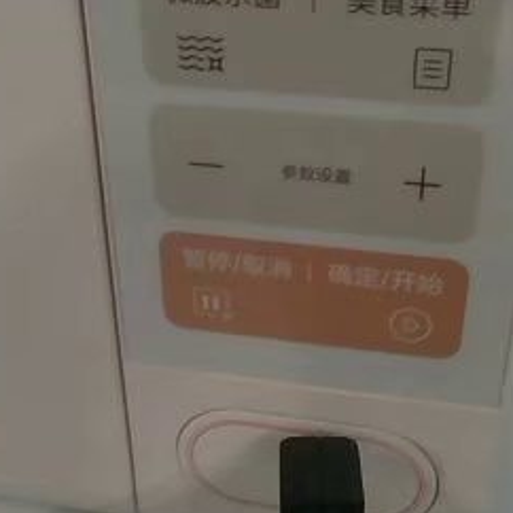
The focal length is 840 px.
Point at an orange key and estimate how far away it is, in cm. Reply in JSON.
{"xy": [310, 295], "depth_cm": 16.0}
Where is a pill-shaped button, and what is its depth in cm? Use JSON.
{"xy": [225, 458], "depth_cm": 18.6}
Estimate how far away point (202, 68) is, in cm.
14.3
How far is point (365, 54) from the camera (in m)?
0.14
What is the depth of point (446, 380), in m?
0.16
